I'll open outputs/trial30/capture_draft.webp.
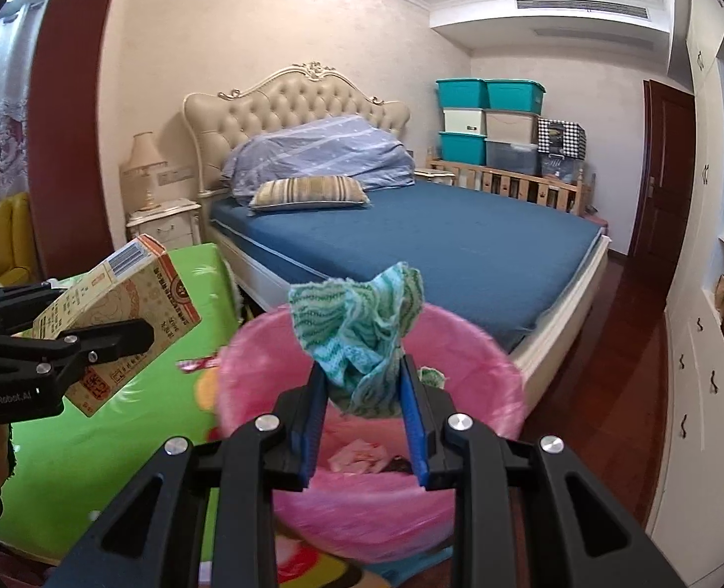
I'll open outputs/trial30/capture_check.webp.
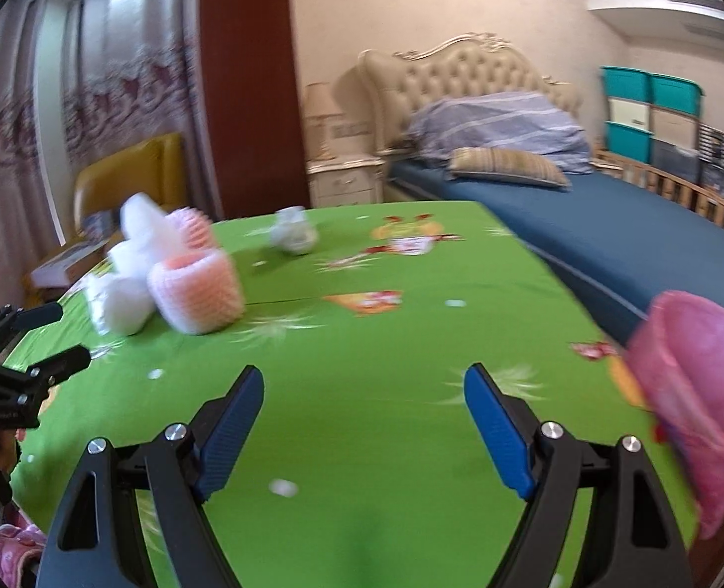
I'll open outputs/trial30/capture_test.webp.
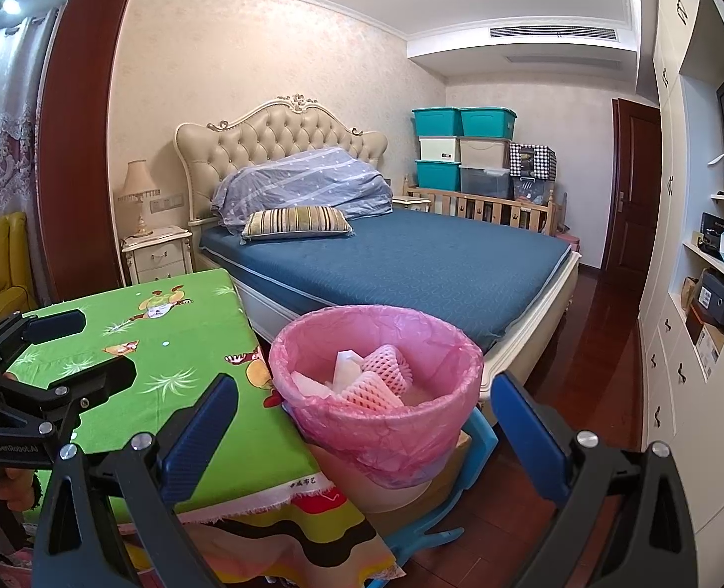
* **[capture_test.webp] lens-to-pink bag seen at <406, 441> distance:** 0.25 m
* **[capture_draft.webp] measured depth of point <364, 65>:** 2.27 m
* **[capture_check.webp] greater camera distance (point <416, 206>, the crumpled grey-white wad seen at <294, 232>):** Point <416, 206>
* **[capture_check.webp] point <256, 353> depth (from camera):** 0.23 m
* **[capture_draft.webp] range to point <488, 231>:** 1.10 m
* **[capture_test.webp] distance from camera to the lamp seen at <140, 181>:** 1.47 m
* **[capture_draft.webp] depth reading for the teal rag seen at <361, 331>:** 0.10 m
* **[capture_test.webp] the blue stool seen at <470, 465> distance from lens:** 0.48 m
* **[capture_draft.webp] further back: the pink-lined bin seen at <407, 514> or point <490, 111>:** Point <490, 111>
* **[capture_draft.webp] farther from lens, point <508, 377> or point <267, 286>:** Point <267, 286>
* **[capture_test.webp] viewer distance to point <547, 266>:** 1.19 m
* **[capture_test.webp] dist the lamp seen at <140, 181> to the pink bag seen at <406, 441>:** 2.06 m
